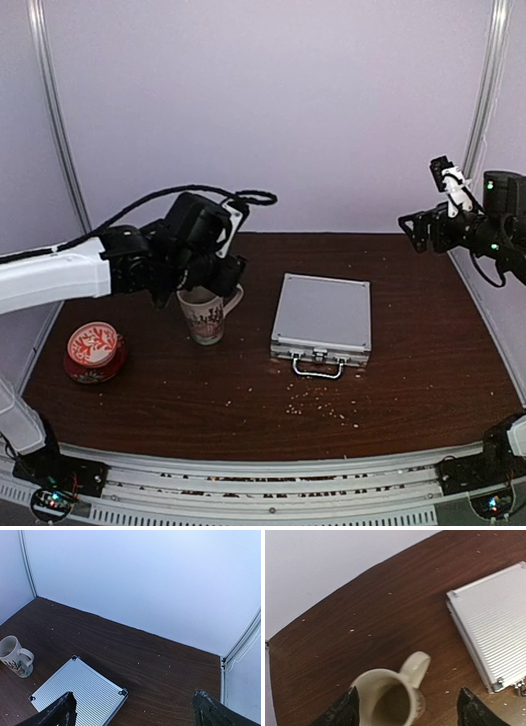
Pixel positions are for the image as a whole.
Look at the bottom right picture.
The lateral correction needed for the mug near 392,700 is to the left.
For the fingers to point right at the mug near 392,700, the wrist-cam view says move down.
